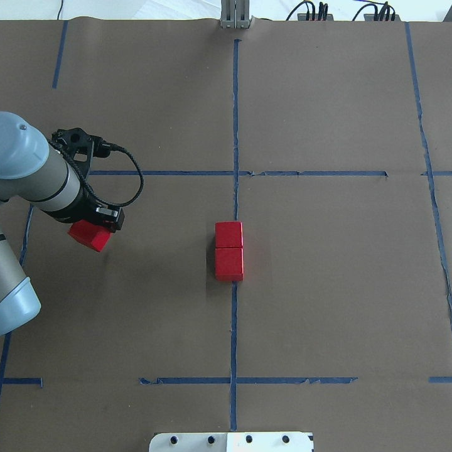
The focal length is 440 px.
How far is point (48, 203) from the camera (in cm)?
58.8
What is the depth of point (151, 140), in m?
0.927
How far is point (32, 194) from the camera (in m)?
0.553
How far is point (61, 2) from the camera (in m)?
1.194
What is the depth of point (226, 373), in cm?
75.9
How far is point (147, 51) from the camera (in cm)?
100.7
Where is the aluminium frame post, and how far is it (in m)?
(233, 14), 0.992 m
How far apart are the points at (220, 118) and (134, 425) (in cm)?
61.7
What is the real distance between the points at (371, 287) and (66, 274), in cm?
57.1
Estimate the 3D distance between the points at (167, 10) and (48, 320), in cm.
87.0
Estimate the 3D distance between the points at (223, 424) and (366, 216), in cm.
46.5
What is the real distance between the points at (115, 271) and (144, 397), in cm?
23.1
